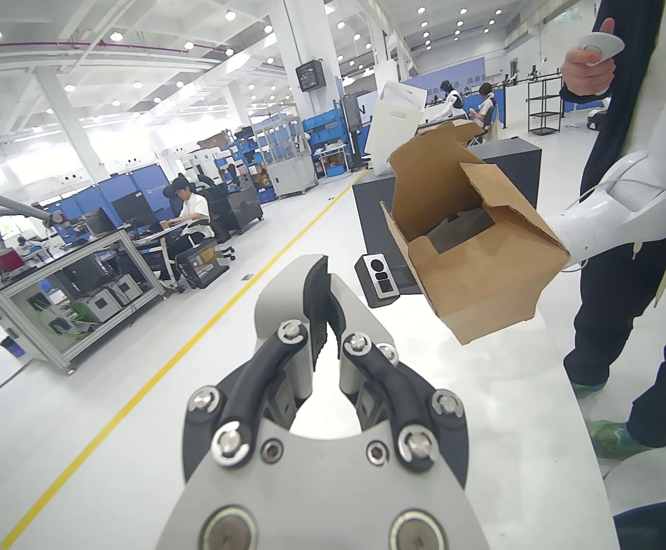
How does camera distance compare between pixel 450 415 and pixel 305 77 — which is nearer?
pixel 450 415

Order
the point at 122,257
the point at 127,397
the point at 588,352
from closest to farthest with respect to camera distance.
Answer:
the point at 588,352
the point at 127,397
the point at 122,257

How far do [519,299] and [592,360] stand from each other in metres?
1.10

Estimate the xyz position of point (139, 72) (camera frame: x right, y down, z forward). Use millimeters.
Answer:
(-4756, -5251, 5862)

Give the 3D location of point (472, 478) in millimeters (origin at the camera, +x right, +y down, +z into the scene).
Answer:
(211, 287, 337)

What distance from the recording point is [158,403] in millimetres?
1542

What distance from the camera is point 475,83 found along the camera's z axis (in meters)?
5.49

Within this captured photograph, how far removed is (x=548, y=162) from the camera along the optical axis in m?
3.24

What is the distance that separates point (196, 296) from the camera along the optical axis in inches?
107.86

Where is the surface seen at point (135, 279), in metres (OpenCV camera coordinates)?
(-2.218, 0.019, 2.831)

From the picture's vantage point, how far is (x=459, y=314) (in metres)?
0.16

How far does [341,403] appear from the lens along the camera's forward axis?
501 millimetres

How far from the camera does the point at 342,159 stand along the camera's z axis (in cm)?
687.8

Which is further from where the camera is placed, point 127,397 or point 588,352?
point 127,397

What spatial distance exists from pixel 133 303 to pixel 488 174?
3.28 meters

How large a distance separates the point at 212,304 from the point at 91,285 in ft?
5.17

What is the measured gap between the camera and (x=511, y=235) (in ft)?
0.49

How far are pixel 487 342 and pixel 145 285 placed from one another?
133.90 inches

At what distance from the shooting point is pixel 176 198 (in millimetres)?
3636

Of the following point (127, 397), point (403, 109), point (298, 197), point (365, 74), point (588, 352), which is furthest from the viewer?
point (365, 74)

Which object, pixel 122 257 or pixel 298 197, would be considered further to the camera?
pixel 298 197

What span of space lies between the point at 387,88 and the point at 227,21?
792.1 cm

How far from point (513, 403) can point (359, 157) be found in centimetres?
745.9
